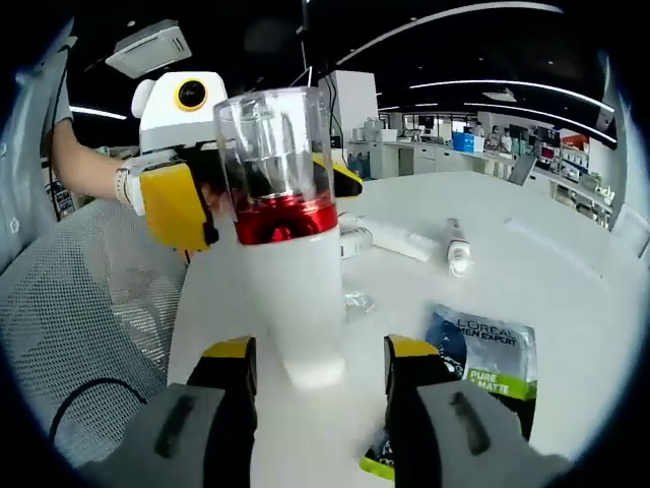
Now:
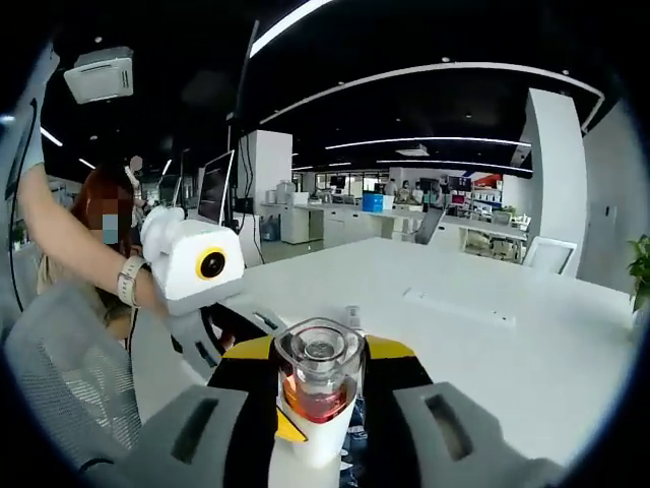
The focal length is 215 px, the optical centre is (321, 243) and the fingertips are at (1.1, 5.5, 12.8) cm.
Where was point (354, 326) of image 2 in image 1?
[459, 238]
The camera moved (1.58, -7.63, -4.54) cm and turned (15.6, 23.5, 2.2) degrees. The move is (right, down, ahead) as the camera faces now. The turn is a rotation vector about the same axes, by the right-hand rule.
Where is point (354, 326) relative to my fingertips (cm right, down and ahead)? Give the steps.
In image 1: (459, 238)
Lens distortion: too large to triangulate
Estimated depth ≈ 32.6 cm
Right of the camera ≈ 5.4 cm
Down from the camera ≈ 13.4 cm
From the fingertips = (right, down, depth) - fingertips = (5.4, 13.4, 32.6) - (1.1, 5.5, 12.8) = (4.3, 7.9, 19.8) cm
Would the fingertips close on that exact spot? no
